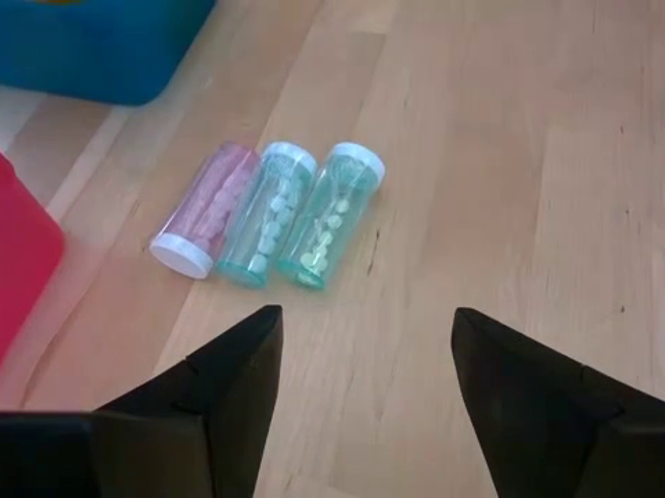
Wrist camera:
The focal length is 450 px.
Does nudging the pale round cap at x=178, y=253 on its left side, as the camera sees it, move it farther or closer, relative to the teal-tinted bottle at x=349, y=179?
A: closer B: farther
A
If the photo were rotated 180 degrees, would the teal-tinted bottle at x=349, y=179 be to the right or left of the pale round cap at x=178, y=253?
A: right B: left
B
